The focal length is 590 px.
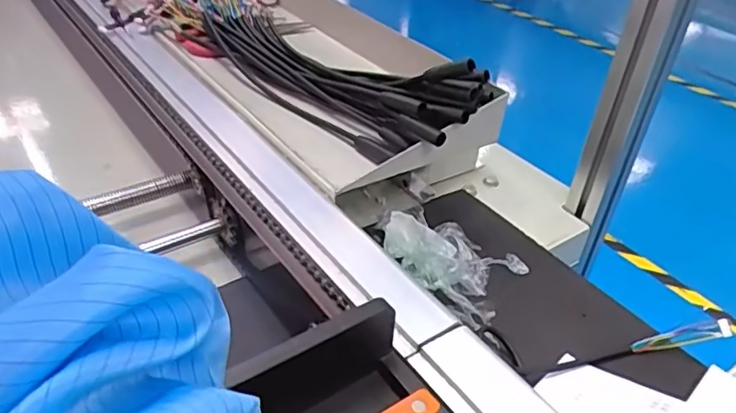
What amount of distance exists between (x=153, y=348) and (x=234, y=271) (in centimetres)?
36.6

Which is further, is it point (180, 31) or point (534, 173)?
point (534, 173)

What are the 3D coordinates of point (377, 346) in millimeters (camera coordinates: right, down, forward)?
(6, 79, 332)

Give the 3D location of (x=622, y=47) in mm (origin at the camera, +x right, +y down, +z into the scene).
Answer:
(237, -148, 547)

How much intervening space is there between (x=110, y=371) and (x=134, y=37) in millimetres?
554

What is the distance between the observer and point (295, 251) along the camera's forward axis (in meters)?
0.422

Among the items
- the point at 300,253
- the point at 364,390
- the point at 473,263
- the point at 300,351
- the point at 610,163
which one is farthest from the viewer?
the point at 610,163

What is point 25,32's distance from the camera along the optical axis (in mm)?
919

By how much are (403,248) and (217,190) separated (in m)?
0.175

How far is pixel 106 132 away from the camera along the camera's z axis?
2.573ft

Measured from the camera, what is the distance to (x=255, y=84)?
22.75 inches

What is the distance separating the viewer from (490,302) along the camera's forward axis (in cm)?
52.6

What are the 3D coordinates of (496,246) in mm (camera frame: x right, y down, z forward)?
(124, 39, 570)

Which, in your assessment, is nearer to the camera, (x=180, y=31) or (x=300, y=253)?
(x=300, y=253)

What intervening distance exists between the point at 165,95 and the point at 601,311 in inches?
17.62

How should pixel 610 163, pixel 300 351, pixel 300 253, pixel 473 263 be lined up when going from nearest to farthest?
pixel 300 351, pixel 300 253, pixel 473 263, pixel 610 163

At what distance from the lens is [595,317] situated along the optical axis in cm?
51.3

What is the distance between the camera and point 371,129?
53.0cm

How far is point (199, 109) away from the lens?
1.759ft

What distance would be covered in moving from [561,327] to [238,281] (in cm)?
28.7

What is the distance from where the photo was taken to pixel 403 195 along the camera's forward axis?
2.122 ft

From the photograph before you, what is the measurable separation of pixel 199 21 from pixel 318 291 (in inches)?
14.26

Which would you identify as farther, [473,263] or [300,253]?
[473,263]
